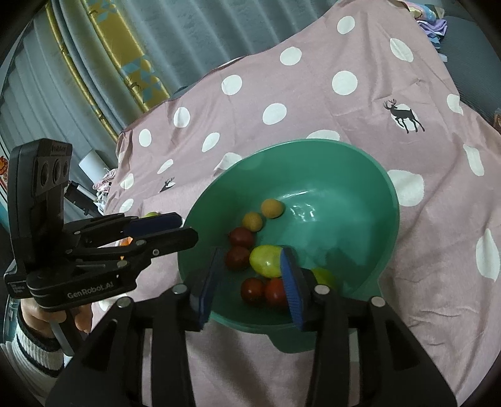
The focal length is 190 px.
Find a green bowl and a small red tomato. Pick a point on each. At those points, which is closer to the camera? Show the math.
Green bowl: at (340, 219), depth ≈ 20.3 cm
Small red tomato: at (253, 287), depth ≈ 17.1 cm
Depths: 17.1 < 20.3
Answer: small red tomato
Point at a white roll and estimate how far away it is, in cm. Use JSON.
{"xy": [93, 166], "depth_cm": 95.9}
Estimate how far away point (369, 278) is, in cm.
8.4
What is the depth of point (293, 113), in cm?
42.5
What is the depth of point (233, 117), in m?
0.512
